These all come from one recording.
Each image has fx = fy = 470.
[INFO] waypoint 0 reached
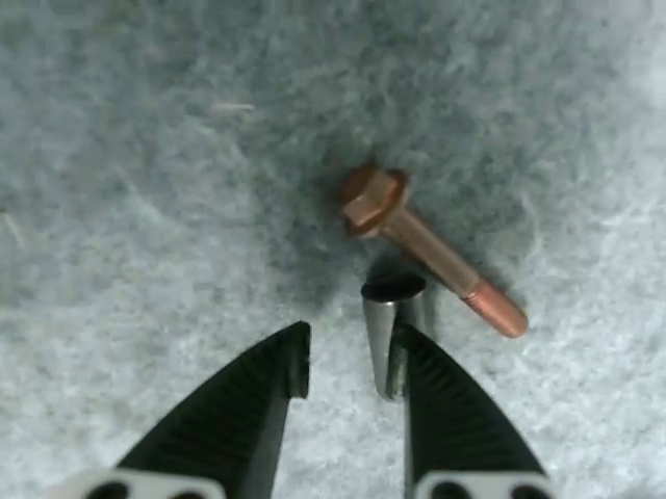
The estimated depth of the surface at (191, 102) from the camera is 10.5 cm.
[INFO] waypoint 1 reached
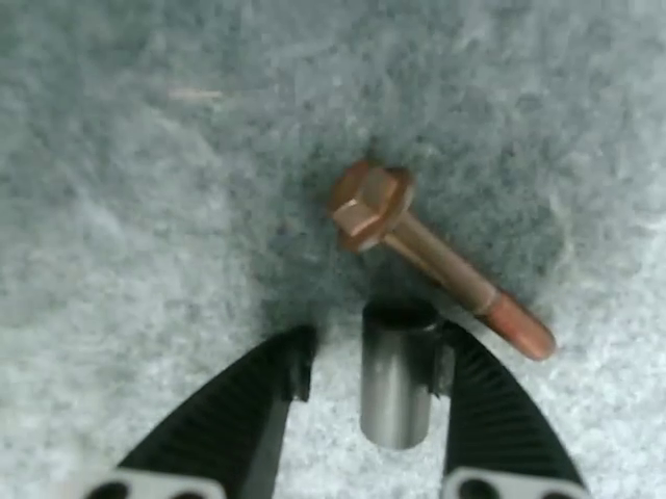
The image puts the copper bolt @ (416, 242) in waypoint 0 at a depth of 12.2 cm.
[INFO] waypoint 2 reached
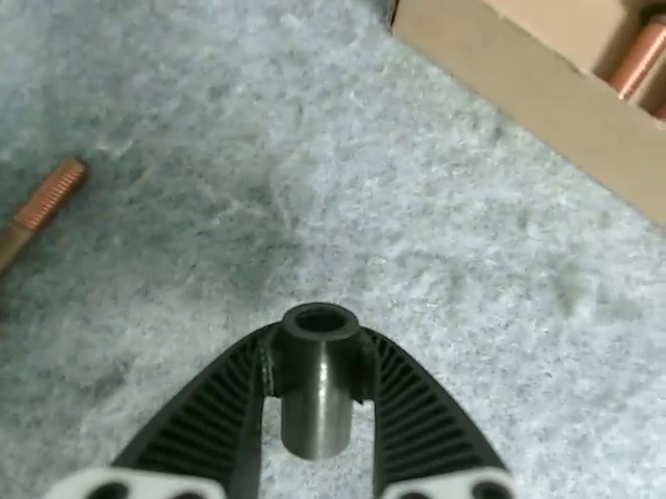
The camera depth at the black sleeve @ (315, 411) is 11.6 cm.
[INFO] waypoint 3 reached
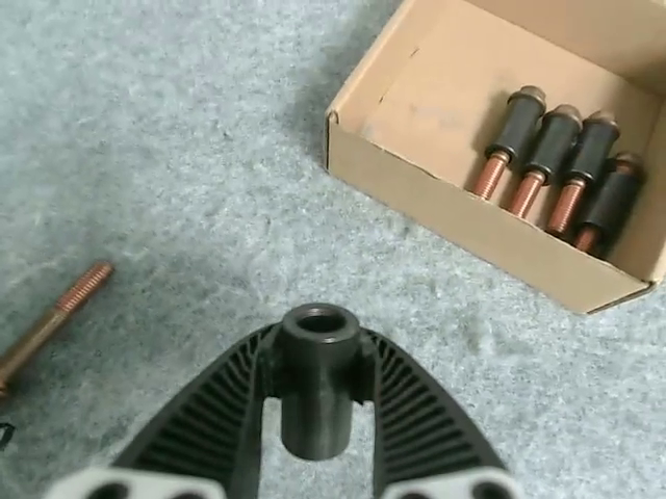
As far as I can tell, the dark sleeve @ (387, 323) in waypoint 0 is 12.6 cm from the camera.
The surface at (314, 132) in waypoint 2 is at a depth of 16.4 cm.
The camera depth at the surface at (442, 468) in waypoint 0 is 8.0 cm.
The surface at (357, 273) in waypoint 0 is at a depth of 13.1 cm.
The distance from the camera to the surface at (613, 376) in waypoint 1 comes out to 15.4 cm.
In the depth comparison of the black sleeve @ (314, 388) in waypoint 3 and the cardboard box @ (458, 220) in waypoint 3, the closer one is the black sleeve.
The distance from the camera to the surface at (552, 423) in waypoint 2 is 16.8 cm.
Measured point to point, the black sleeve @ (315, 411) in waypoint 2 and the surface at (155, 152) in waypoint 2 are 10.5 cm apart.
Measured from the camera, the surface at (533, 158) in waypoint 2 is 16.6 cm away.
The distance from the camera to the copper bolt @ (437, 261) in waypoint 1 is 12.1 cm.
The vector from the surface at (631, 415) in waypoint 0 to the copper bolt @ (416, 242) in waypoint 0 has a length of 12.8 cm.
